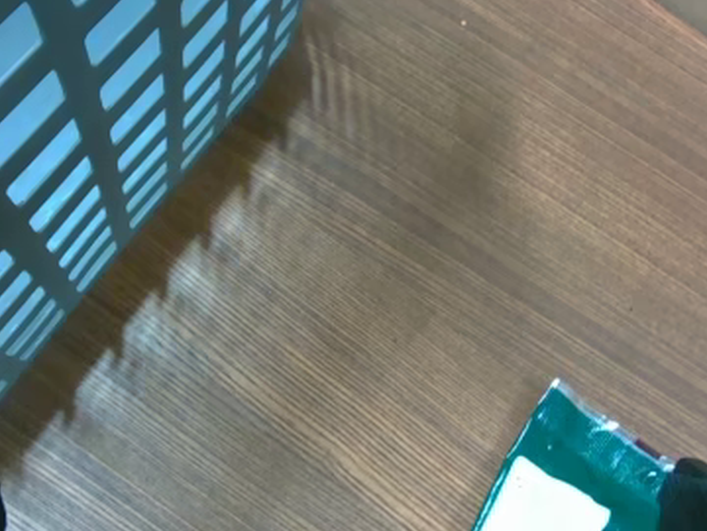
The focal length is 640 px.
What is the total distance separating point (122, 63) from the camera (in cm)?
18.0

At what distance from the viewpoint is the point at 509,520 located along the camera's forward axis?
32.0cm

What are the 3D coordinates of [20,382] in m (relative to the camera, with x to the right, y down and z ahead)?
(-0.163, 0.057, 0.305)

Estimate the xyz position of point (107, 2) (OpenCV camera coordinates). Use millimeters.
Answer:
(-61, -64, 155)

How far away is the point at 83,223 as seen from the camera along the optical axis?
227mm

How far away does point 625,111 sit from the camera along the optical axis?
0.416 metres

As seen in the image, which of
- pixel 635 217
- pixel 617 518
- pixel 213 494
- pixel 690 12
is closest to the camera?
pixel 213 494

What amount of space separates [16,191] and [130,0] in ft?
0.193

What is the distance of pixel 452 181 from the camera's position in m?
0.379

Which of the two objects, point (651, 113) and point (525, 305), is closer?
point (525, 305)

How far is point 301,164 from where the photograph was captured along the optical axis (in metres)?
0.367

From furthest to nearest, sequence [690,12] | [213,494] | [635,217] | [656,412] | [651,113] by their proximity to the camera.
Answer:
[690,12]
[651,113]
[635,217]
[656,412]
[213,494]

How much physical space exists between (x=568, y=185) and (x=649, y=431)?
0.148 meters

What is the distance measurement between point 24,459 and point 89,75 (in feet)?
0.684

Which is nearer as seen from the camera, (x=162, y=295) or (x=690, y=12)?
(x=162, y=295)

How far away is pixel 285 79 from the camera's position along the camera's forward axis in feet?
1.259

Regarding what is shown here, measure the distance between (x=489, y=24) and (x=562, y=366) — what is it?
226mm

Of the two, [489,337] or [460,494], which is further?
[489,337]

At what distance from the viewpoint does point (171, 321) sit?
1.070 ft

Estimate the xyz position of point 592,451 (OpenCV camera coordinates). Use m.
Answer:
(0.126, 0.098, 0.337)

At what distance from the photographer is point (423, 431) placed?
328 mm

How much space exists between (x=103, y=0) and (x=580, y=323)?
29.8cm

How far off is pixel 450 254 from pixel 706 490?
28.2 centimetres
